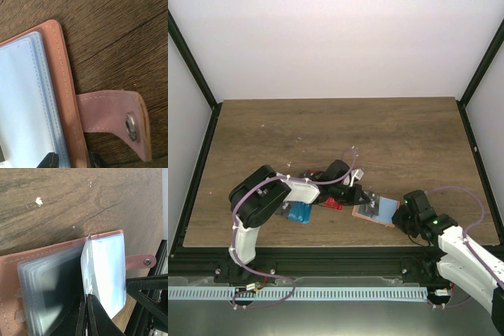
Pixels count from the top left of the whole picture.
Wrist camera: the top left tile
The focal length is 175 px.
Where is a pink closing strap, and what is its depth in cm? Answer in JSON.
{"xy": [113, 120], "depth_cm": 8.8}
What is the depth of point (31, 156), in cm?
11.1
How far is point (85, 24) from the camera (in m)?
0.086
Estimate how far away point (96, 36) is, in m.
0.085
